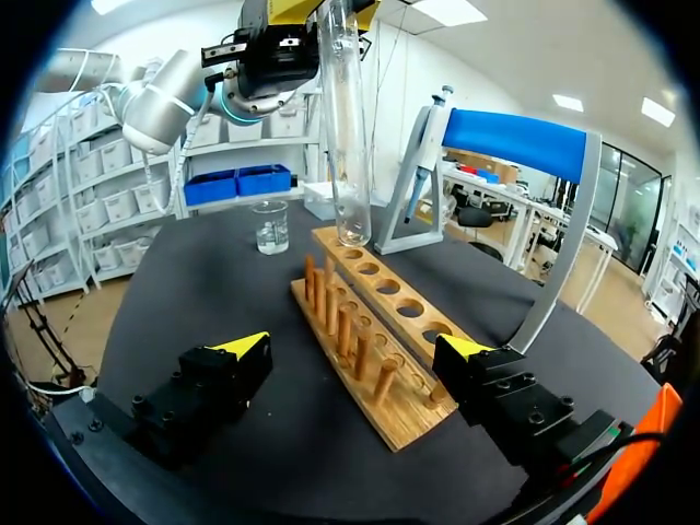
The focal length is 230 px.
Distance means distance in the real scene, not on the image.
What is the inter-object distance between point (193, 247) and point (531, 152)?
0.593 metres

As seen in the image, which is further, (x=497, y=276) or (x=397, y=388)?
(x=497, y=276)

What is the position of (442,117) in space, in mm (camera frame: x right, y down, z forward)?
(127, -200, 275)

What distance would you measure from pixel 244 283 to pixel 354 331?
0.613 ft

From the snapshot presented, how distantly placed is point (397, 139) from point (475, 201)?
1359 millimetres

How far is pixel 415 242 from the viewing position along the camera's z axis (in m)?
0.444

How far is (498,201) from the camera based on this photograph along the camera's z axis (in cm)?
297.2

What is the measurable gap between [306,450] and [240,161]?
232.9cm

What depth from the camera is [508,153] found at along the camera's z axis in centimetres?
21.7

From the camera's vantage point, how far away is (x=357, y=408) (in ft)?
0.553

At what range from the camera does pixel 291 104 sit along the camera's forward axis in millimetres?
1344

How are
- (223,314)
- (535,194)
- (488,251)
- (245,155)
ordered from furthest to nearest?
(535,194), (245,155), (488,251), (223,314)

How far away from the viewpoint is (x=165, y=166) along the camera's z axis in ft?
4.501

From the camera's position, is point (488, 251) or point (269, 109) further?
point (488, 251)

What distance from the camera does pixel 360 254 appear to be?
24.0 centimetres

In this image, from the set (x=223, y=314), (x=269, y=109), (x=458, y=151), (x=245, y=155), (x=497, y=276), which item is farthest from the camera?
(x=458, y=151)

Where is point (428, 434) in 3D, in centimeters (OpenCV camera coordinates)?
(6.2, 15.0, 14.3)

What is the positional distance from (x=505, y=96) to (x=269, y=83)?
5.477 metres

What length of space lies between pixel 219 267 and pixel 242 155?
6.619 feet

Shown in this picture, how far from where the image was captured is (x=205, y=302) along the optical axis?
0.268 meters

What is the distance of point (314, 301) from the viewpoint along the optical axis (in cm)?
24.0

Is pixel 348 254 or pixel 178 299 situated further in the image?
pixel 178 299

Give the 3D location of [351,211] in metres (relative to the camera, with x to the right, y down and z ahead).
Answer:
(-0.002, -0.024, 0.125)
